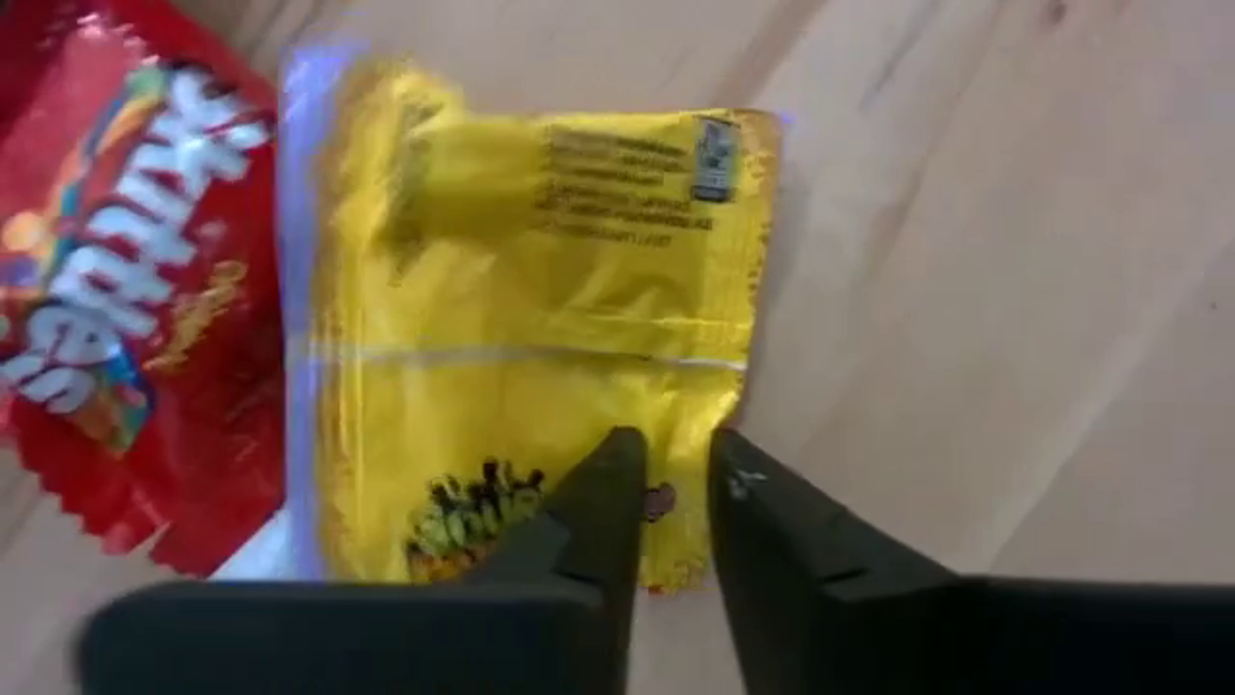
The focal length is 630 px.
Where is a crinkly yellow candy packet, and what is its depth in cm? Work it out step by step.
Position in the image: (525, 319)
Edges: (317, 312), (743, 373)
Size in pixels = sqrt((743 - 317)**2 + (373 - 312)**2) = 430 px
Physical size ~ 6.6 cm
Depth = focal length * physical size / size in pixels = 630 * 6.6 / 430 = 9.7 cm
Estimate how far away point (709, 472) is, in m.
0.10
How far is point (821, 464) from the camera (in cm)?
11.4
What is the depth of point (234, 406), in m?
0.09
